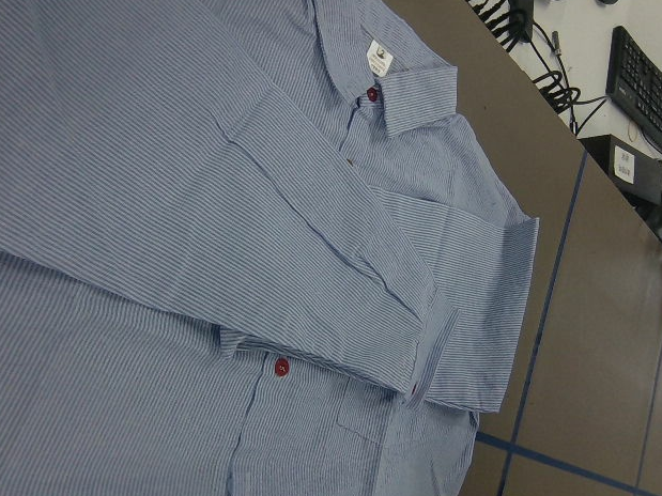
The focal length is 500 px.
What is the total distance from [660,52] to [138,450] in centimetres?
130.7

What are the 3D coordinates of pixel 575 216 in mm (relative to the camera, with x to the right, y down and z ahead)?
(326, -42, 662)

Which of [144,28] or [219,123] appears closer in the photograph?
[144,28]

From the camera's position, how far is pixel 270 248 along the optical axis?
13.90 inches

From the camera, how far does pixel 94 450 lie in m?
0.292

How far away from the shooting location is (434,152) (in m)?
0.479

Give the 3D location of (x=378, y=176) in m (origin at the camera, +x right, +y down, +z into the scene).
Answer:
(0.041, -0.062, 0.434)

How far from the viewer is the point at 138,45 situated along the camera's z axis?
306 millimetres

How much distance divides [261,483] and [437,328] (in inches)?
8.45

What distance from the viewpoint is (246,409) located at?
0.357 metres

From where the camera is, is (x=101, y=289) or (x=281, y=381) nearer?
(x=101, y=289)

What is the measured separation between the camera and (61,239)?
0.274 metres

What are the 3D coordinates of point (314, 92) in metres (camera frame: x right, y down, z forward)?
(-0.012, -0.121, 0.388)

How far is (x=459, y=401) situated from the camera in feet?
1.560

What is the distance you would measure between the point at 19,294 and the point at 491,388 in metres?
0.406

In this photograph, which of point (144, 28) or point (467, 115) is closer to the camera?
point (144, 28)

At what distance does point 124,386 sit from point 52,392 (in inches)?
1.54

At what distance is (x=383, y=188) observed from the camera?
43.9 centimetres

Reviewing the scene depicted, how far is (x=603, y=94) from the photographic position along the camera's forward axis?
936 millimetres

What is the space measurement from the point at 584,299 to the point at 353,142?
45.3 centimetres

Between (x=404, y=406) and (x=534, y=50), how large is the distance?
24.31 inches

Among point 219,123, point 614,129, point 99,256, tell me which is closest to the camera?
point 99,256

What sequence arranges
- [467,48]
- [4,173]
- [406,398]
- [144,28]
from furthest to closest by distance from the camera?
[467,48], [406,398], [144,28], [4,173]
